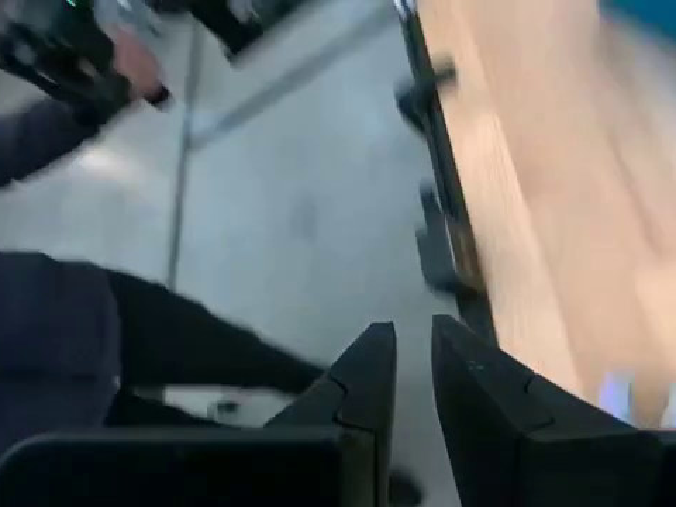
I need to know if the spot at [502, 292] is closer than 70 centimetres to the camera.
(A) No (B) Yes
(B)
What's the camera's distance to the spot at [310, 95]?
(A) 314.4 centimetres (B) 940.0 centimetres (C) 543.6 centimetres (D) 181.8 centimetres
(D)
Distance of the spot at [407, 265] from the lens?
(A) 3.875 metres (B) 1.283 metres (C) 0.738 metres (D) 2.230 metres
(B)
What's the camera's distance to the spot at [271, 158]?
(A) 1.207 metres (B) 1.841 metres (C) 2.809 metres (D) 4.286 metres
(B)
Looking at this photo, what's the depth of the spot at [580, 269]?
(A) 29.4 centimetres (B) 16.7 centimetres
(A)
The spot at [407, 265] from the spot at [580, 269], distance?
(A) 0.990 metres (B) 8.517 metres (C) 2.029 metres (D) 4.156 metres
(A)
